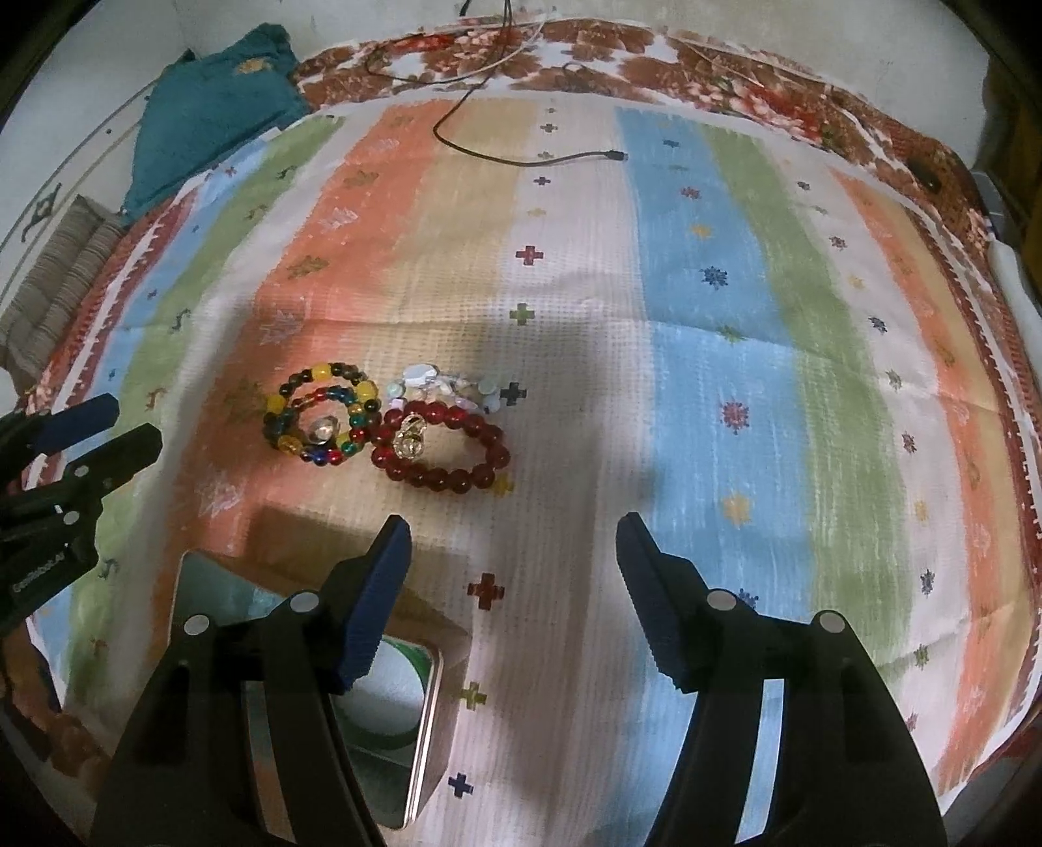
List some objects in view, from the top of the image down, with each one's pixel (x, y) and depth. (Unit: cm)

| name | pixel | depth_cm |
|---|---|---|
| multicolored bead bracelet | [398, 442] | 22.7 |
| multicolored bead bracelet | [323, 444] | 22.5 |

